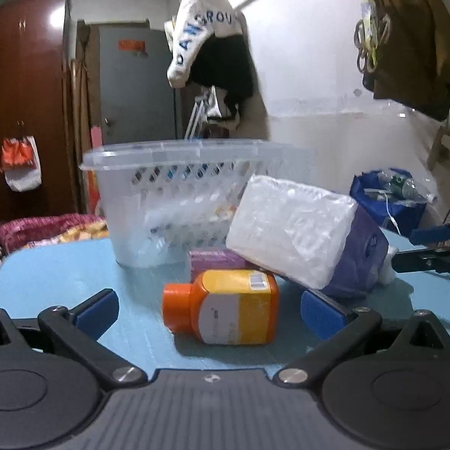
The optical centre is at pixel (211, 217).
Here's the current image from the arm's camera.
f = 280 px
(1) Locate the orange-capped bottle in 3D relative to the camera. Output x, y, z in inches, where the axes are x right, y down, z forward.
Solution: (0.5, 2.0, 7.3)
